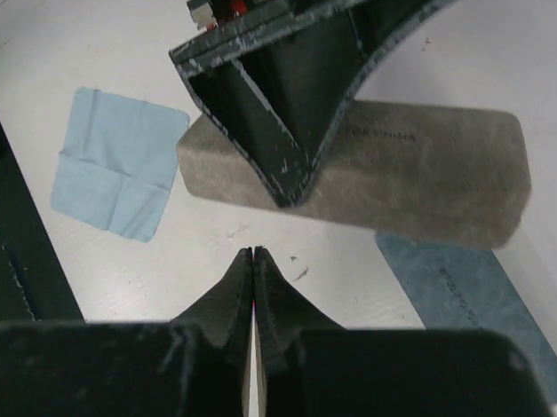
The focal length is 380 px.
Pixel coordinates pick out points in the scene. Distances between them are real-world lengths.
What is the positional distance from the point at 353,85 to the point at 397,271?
191 mm

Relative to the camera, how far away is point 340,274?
33.2cm

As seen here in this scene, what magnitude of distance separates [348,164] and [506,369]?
14.5 cm

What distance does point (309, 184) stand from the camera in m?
0.171

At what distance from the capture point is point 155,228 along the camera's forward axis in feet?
1.208

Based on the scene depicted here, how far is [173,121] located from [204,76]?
23.4 cm

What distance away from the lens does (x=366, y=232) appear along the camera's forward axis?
32.7 centimetres

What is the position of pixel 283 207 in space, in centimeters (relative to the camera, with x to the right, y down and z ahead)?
(0.1, -0.1, 18.3)

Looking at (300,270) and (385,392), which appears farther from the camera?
(300,270)

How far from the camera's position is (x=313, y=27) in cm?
12.7

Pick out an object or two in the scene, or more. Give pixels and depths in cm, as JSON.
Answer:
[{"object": "beige case", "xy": [413, 177], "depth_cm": 16.1}]

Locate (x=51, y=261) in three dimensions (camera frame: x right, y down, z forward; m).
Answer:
(-0.250, 0.057, 0.398)

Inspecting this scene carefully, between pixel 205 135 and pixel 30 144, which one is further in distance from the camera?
pixel 30 144

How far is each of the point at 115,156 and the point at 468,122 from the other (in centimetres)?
31.9

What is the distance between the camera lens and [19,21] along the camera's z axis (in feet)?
1.308

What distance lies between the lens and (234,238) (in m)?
0.352

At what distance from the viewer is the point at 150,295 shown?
0.371 metres

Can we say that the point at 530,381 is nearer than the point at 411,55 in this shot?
Yes
